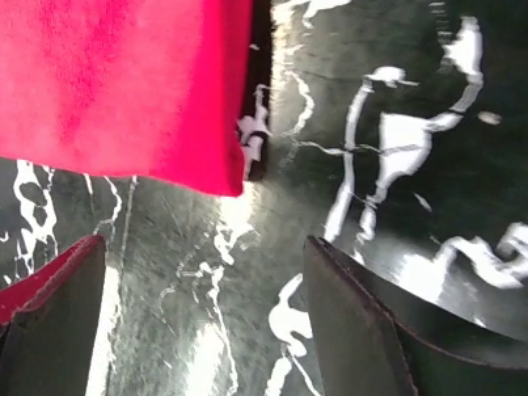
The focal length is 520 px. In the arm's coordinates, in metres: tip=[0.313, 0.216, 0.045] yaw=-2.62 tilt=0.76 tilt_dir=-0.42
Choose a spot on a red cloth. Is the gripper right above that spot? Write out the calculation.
Red cloth: pixel (41, 12)
Spot straight below the gripper: (252, 212)
Gap right in the picture ≈ -0.064 m
Gap up in the picture ≈ 0.068 m
Picture right, in the arm's axes = (cos(yaw), sin(yaw)) = (cos(-2.62), sin(-2.62)) = (-0.867, -0.498)
Picture up, in the arm's axes = (-sin(yaw), cos(yaw)) = (0.498, -0.867)
Move = gap right · picture right + gap up · picture up = -0.064 · (-0.867, -0.498) + 0.068 · (0.498, -0.867) = (0.089, -0.027) m
New position = tip + move = (0.313, 0.216) + (0.089, -0.027) = (0.402, 0.189) m
Length of the move = √(0.089² + (-0.027)²) = 0.093 m
Lined up (within 0.02 m)? 0.093 ≥ 0.02, so no
